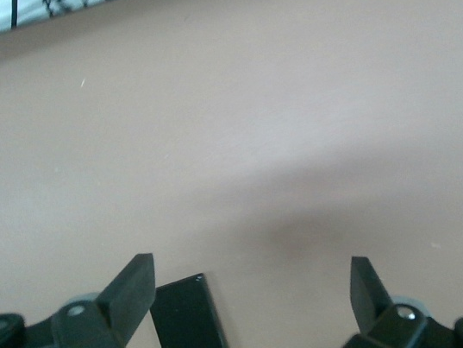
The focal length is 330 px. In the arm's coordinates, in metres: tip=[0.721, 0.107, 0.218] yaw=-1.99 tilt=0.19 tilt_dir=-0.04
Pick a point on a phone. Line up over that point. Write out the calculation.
Phone: at (187, 313)
Where the gripper would land: (281, 205)
Gap right in the image: about -0.111 m
Gap up in the image: about -0.124 m
Image right, in the arm's axes = (cos(yaw), sin(yaw)) = (cos(-1.99), sin(-1.99)) = (-0.407, -0.913)
Image up, in the arm's axes = (-sin(yaw), cos(yaw)) = (0.913, -0.407)
Move = gap right * image right + gap up * image up = -0.111 * (-0.407, -0.913) + (-0.124) * (0.913, -0.407) = (-0.068, 0.152) m
Target = tip + move = (0.721, 0.107) + (-0.068, 0.152) = (0.653, 0.259) m
Distance to move = sqrt((-0.068)^2 + 0.152^2) = 0.167 m
Lined up to begin with (within 0.02 m)? 0.167 >= 0.02, so no
